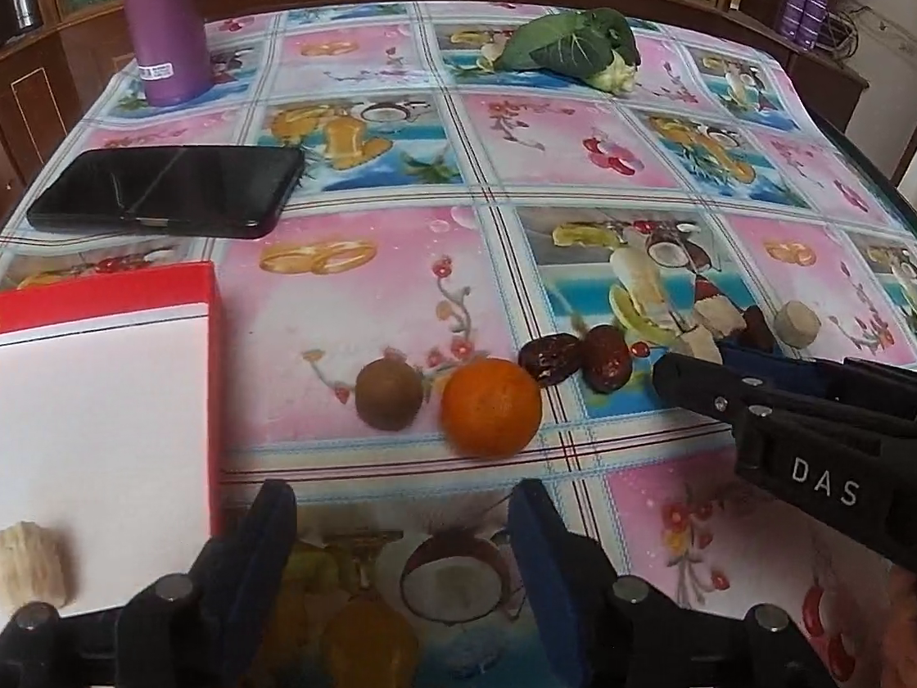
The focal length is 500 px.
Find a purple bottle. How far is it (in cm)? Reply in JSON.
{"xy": [173, 27], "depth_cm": 29.8}
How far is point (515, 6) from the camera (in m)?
0.429
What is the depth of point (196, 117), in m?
0.324
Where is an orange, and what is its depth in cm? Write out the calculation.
Pixel: (491, 408)
Edge pixels: (440, 407), (541, 407)
Size in pixels = 541 - 440 = 101 px
Physical size: about 3.2 cm
Depth = focal length * physical size / size in pixels = 500 * 3.2 / 101 = 15.8 cm
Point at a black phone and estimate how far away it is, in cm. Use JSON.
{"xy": [196, 189], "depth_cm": 24.3}
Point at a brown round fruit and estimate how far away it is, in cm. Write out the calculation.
Pixel: (387, 392)
Edge pixels: (389, 358), (389, 430)
Size in pixels = 430 - 358 = 72 px
Physical size: about 2.4 cm
Depth = focal length * physical size / size in pixels = 500 * 2.4 / 72 = 16.7 cm
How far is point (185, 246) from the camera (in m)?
0.232
